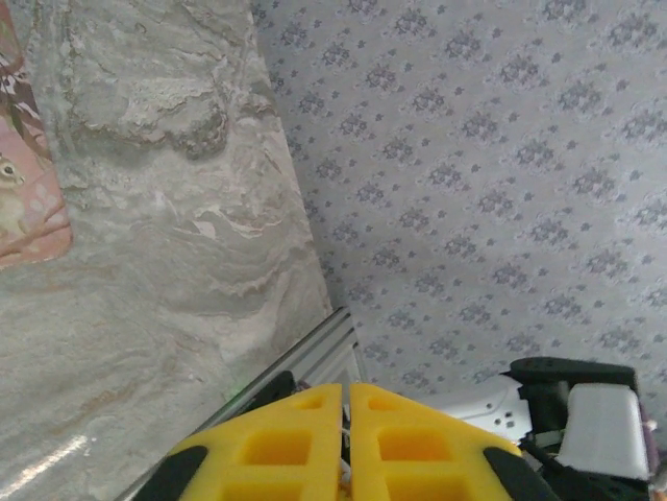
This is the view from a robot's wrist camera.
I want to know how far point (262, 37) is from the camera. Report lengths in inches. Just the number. 28
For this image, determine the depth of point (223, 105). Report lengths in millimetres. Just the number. 555
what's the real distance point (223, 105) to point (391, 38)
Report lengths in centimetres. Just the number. 28
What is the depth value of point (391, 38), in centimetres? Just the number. 62
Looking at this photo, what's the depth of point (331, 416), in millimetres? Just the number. 72
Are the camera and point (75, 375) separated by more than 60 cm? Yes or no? No.
